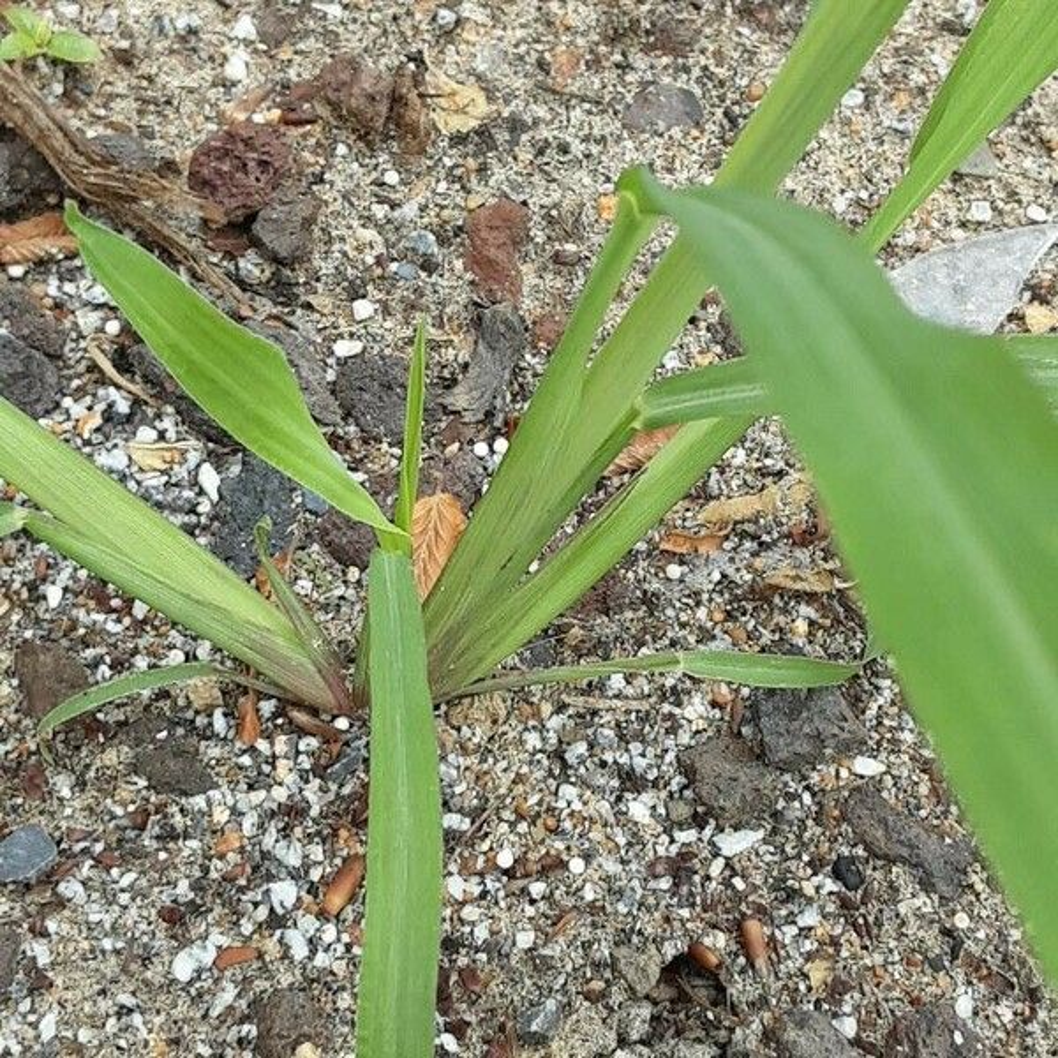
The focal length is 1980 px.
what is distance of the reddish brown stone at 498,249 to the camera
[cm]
30.4 centimetres
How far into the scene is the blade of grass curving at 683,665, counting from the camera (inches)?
9.8 inches
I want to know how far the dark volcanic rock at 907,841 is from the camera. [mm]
266 millimetres
